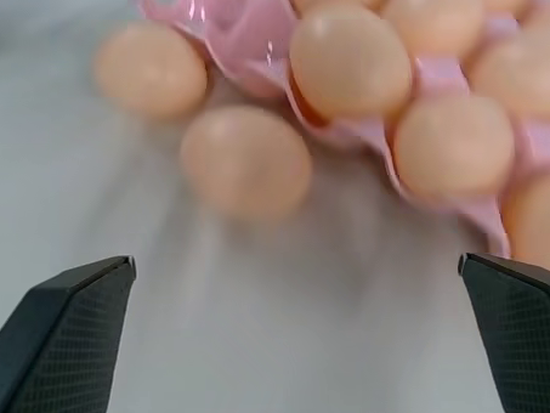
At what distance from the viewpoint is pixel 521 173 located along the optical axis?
0.169 meters

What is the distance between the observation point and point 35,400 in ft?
0.194

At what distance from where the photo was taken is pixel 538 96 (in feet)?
0.567

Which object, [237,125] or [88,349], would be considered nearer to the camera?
[88,349]

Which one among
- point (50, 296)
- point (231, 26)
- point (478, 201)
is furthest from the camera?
point (231, 26)

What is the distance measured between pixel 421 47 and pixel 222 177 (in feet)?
0.316

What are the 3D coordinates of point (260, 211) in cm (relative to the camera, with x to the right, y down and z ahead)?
(-0.5, 0.2, 16.8)

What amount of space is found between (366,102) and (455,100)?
0.031 m

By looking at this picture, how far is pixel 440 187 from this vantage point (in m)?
0.161

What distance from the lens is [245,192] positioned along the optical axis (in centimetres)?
16.4

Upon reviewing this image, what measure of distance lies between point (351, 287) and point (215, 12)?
14.5 centimetres

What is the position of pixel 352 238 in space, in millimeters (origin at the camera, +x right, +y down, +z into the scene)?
(29, 12, 181)

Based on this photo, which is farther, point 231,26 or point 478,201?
point 231,26

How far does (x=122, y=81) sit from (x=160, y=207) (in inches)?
2.04

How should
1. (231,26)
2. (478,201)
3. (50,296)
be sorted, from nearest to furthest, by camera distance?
(50,296) → (478,201) → (231,26)

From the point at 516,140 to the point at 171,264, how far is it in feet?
0.435

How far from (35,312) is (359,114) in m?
0.136

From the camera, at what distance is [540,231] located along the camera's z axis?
151 millimetres

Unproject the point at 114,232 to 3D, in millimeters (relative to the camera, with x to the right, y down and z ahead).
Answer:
(-61, 10, 182)

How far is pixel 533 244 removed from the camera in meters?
0.152

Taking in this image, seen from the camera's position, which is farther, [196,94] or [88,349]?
[196,94]

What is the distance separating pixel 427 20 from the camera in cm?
18.8

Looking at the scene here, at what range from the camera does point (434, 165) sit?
0.527 ft
